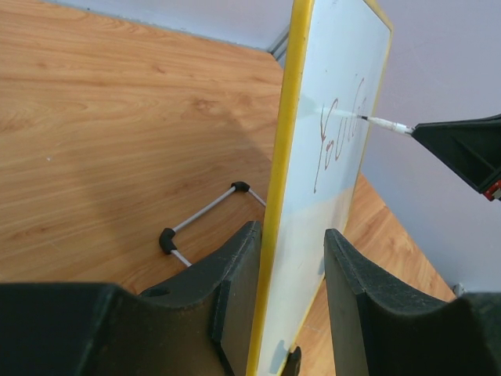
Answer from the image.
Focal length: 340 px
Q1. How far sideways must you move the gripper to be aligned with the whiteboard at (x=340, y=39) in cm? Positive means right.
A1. +2.2

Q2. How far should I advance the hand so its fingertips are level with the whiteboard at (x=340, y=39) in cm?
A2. 7.3

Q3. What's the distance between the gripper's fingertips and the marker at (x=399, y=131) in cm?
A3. 22.5

